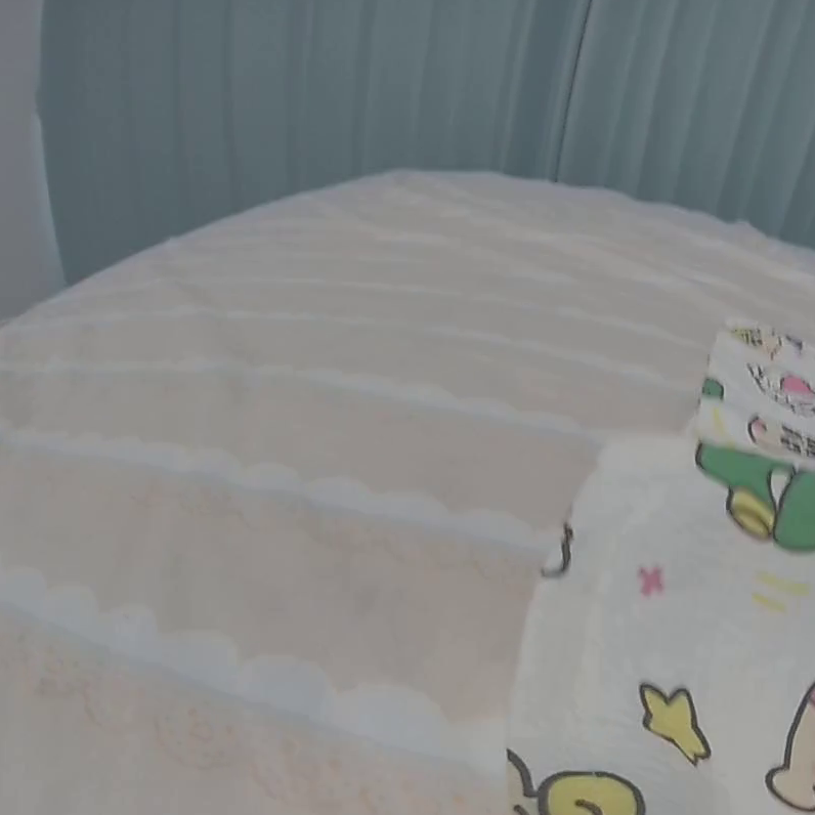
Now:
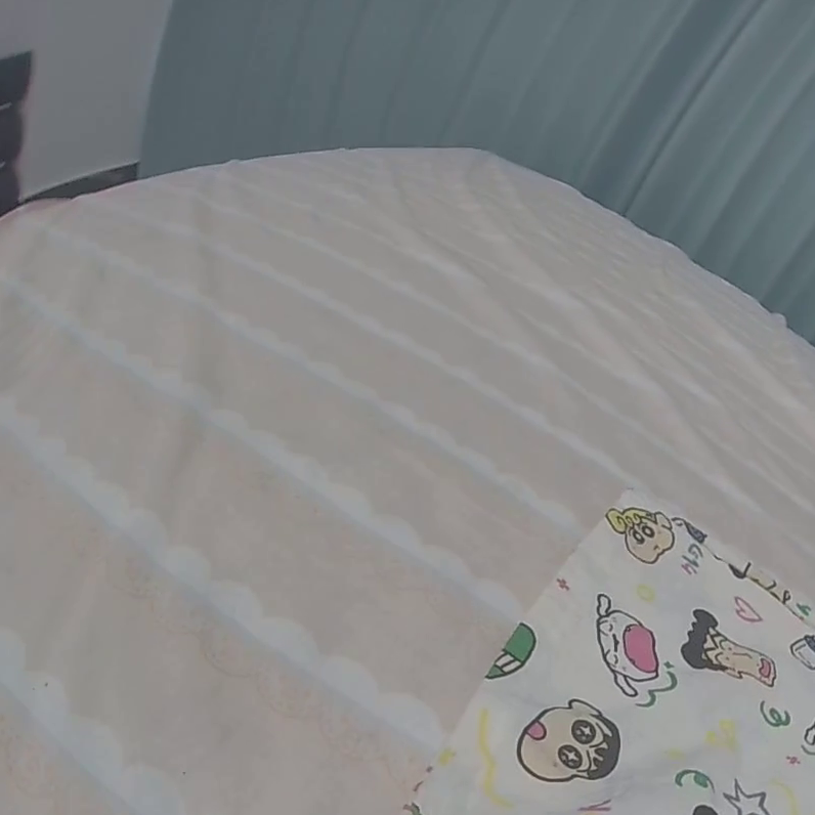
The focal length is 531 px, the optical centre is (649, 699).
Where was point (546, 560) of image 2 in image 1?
[649, 404]
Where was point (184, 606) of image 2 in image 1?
[279, 507]
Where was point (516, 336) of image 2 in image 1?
[519, 266]
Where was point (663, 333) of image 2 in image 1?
[649, 245]
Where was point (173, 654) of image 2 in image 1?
[279, 548]
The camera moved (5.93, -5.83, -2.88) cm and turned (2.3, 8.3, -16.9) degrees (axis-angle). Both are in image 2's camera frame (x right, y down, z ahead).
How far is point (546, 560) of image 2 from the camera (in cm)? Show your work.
In image 1: (649, 404)
Lens distortion: too large to triangulate
Depth by eye ≈ 27.2 cm
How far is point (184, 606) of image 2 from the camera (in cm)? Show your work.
In image 1: (279, 507)
Lens distortion: too large to triangulate
Depth by eye ≈ 16.3 cm
